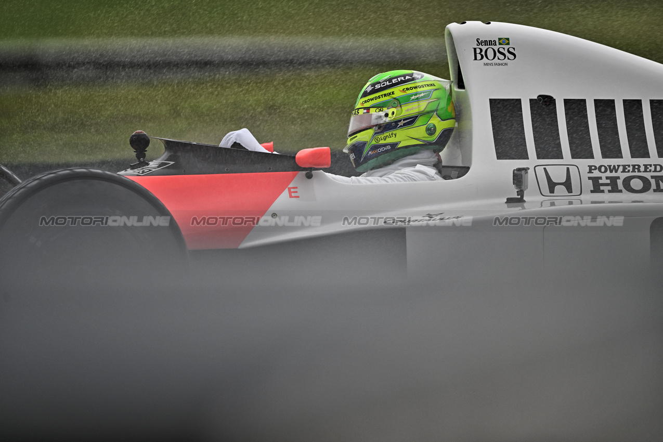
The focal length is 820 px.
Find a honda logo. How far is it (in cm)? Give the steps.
Position in the image: (558, 179)
Edge pixels: (534, 174), (581, 183)
Span in pixels = √((581 - 534)² + (183 - 174)²) = 48 px
True span ≈ 13.3 cm
Depth = focal length · true span / span in pixels = 820 · 13.3 / 48 = 227.2 cm
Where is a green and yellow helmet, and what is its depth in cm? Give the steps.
Position in the image: (400, 118)
Edge pixels: (344, 151), (450, 86)
Span in pixels = √((450 - 344)² + (151 - 86)²) = 124 px
True span ≈ 38.5 cm
Depth = focal length · true span / span in pixels = 820 · 38.5 / 124 = 254.6 cm
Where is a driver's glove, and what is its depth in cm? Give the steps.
Position in the image: (245, 142)
Edge pixels: (223, 137), (273, 147)
Span in pixels = √((273 - 223)² + (147 - 137)²) = 51 px
True span ≈ 14.7 cm
Depth = focal length · true span / span in pixels = 820 · 14.7 / 51 = 236.4 cm
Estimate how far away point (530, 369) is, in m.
1.880
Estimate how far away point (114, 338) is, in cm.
180.8
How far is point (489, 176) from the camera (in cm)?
233.4
